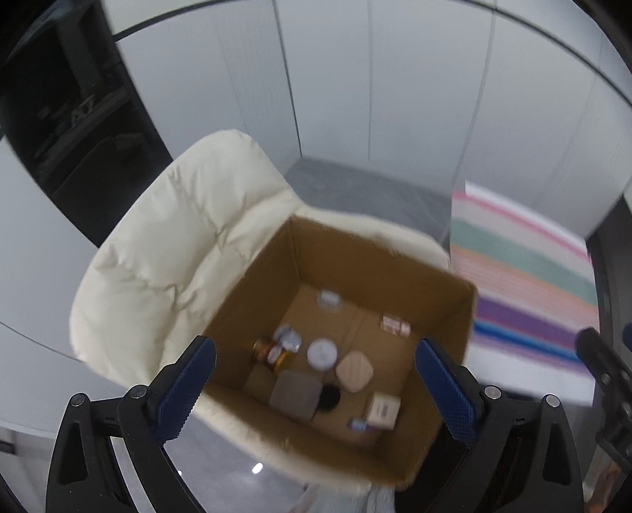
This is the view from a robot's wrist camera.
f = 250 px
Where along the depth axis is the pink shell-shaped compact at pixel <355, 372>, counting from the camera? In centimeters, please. Depth: 41.6 cm.
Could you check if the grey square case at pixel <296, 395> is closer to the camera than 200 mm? nope
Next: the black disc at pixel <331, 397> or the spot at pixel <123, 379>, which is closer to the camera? The spot at pixel <123, 379> is closest.
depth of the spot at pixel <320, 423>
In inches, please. It's about 14.8 in away.
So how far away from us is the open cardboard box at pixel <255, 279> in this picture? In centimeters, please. Maybe 34.3 cm.
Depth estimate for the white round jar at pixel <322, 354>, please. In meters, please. Around 0.440 m.
